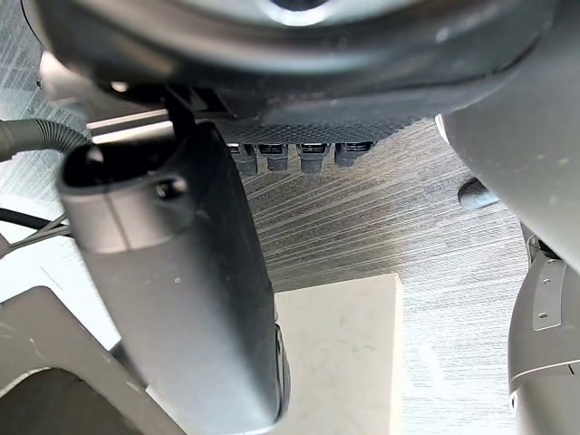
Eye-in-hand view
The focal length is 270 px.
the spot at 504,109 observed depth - 6.8 centimeters
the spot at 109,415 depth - 23.7 centimeters
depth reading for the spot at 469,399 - 101.6 centimeters
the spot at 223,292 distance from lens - 6.2 centimeters
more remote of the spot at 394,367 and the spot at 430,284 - the spot at 430,284
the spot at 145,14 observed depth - 4.0 centimeters
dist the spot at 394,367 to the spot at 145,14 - 63.6 centimeters
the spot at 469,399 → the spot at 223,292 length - 133.7 centimeters
